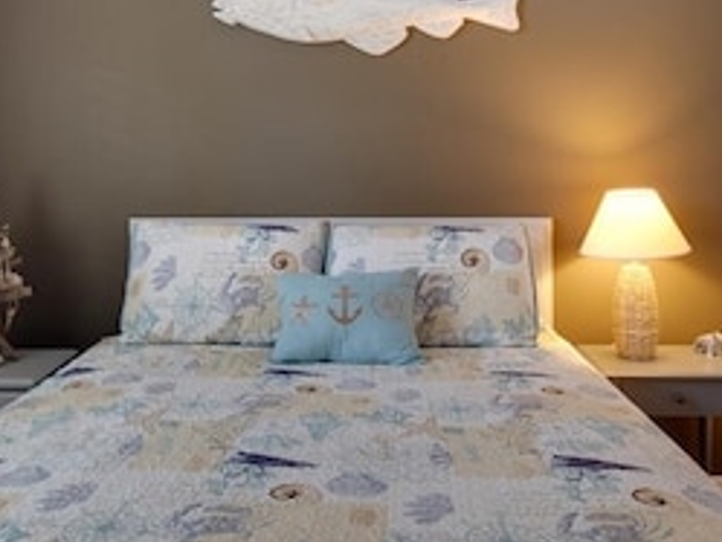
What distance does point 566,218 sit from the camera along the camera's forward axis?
8.59ft

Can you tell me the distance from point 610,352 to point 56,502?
187 centimetres

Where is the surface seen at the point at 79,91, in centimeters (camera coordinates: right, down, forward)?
(-105, -68, 261)

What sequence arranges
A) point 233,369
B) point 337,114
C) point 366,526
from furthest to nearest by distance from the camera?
1. point 337,114
2. point 233,369
3. point 366,526

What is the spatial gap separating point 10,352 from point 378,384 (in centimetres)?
133

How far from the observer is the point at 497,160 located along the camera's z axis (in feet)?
8.50

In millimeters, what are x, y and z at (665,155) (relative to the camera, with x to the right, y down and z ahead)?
(1098, -431, 2572)

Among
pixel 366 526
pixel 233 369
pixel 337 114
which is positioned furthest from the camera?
pixel 337 114

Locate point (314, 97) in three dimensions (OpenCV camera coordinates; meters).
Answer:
(-0.17, -0.65, 2.58)

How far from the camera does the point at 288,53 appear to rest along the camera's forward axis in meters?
2.56

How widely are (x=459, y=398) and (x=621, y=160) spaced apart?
1273 mm

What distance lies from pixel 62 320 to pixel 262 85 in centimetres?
115

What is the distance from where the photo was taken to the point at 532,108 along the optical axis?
101 inches

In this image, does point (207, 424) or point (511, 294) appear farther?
point (511, 294)

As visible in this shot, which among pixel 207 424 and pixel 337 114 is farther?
pixel 337 114

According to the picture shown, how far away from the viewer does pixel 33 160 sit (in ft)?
8.69

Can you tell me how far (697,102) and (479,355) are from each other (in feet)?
4.14

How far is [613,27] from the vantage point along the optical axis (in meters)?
2.51

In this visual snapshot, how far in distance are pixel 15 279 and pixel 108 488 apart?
1.36m

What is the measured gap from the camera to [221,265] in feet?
7.74

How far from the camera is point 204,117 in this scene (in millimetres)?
2611

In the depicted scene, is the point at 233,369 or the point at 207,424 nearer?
the point at 207,424

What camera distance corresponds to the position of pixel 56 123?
2.63 meters
